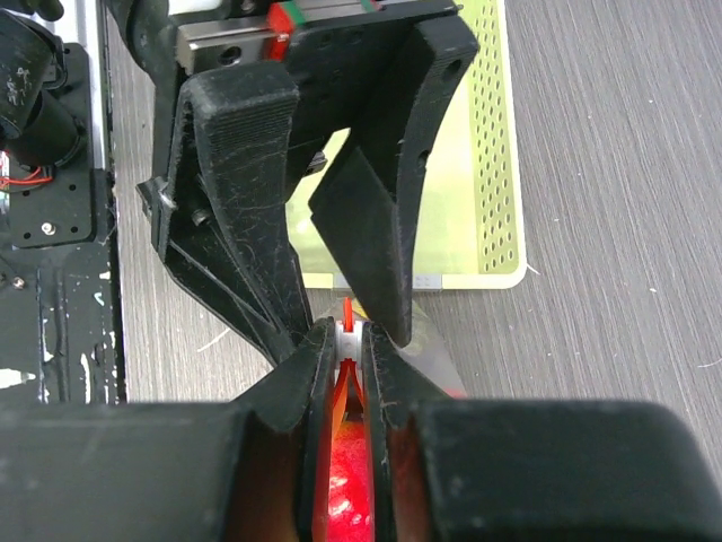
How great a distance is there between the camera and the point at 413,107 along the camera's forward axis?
0.13 m

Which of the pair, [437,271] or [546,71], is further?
[546,71]

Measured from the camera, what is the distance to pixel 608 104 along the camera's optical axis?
0.46 m

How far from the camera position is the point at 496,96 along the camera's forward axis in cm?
37.8

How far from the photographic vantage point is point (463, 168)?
1.410 ft

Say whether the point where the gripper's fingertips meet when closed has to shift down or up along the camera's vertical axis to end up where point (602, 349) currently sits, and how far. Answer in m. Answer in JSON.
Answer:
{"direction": "down", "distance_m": 0.050}

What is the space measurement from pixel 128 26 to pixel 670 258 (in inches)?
19.02

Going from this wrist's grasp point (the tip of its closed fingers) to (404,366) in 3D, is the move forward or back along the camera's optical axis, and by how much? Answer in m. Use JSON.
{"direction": "back", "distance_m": 0.047}

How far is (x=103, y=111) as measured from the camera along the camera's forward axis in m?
0.42

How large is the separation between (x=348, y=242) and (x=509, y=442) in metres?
0.15

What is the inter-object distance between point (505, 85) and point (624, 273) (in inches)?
8.43

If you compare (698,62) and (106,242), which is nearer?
(106,242)

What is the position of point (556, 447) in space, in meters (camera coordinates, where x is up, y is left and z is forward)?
(-0.013, -0.015, 0.033)

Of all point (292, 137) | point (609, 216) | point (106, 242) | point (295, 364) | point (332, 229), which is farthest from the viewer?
point (609, 216)

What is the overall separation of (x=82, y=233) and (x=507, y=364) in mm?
396

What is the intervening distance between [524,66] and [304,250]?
0.30m

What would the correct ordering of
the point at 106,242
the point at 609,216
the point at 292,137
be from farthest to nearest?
the point at 609,216 → the point at 106,242 → the point at 292,137

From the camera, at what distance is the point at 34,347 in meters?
0.38

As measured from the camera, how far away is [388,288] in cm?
16.9

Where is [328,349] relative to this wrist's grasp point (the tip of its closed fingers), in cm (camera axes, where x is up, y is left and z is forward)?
(-0.1, 0.5, -3.4)

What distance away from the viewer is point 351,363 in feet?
0.45

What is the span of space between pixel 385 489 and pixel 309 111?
10.6 cm

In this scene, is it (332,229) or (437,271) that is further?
(437,271)

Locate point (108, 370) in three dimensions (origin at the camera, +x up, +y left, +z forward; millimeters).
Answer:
(-81, 211, 376)

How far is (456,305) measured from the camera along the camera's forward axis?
406 mm

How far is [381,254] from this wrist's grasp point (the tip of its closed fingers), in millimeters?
32

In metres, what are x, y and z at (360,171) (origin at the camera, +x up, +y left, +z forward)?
(0.037, -0.002, 0.156)
